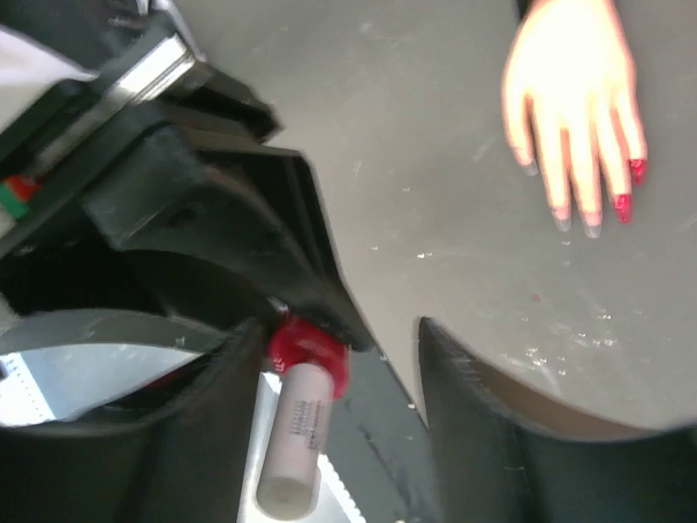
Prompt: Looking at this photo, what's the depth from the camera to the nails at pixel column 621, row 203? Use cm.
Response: 33.7 cm

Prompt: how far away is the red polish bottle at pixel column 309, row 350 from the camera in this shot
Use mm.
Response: 148 mm

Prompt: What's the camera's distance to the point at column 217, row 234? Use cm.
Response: 10.0 cm

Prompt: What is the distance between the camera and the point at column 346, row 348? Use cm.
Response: 16.4 cm

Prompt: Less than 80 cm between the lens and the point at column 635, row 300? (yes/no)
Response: Yes

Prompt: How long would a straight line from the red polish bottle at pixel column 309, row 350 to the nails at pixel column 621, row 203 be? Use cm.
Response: 29.8 cm

